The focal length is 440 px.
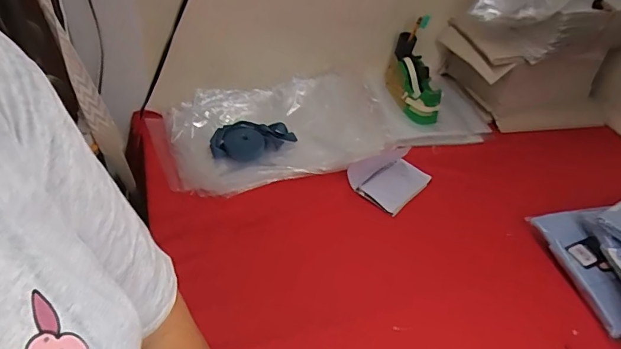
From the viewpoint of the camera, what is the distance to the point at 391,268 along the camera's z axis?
690mm

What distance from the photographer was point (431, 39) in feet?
3.54

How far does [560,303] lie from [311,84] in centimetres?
64.8

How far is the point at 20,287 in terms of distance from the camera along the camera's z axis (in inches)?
8.32

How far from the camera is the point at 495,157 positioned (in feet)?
3.15

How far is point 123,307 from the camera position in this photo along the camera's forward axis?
0.27m

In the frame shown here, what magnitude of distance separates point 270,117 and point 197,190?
267 millimetres

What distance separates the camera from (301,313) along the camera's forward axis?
2.097 feet

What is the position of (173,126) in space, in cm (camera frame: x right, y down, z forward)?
(-29.1, -10.1, 92.8)

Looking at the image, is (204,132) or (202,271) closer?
(202,271)

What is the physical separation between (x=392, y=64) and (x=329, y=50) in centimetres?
16.9

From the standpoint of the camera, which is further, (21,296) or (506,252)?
(506,252)

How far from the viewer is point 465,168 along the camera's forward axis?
910 mm

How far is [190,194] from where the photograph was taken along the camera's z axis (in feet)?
2.62

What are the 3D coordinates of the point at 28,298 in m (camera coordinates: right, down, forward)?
(-0.138, 0.061, 0.214)

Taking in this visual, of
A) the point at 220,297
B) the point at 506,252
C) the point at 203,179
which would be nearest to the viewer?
the point at 220,297

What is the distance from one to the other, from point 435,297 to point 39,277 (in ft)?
1.88

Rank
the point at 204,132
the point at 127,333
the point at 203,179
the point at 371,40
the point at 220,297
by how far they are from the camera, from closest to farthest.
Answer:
the point at 127,333
the point at 220,297
the point at 203,179
the point at 204,132
the point at 371,40

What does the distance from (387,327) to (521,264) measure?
0.27 m

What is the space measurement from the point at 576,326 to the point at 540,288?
68 mm

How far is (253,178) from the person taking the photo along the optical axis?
0.82 metres

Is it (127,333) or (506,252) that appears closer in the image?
(127,333)

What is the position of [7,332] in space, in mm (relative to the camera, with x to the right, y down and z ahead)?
(-138, 72, 199)
